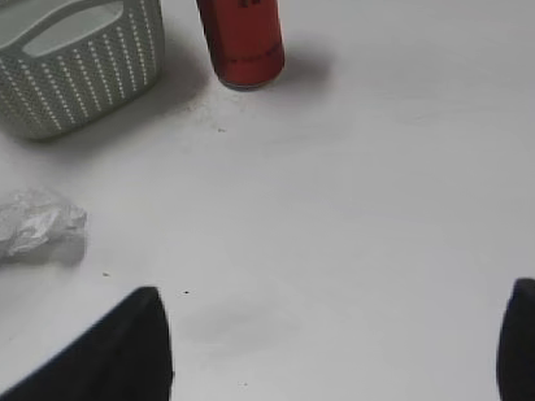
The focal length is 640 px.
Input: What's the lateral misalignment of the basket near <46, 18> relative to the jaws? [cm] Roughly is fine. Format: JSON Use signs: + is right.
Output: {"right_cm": -17}
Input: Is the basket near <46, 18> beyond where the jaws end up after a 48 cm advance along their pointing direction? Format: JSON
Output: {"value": false}
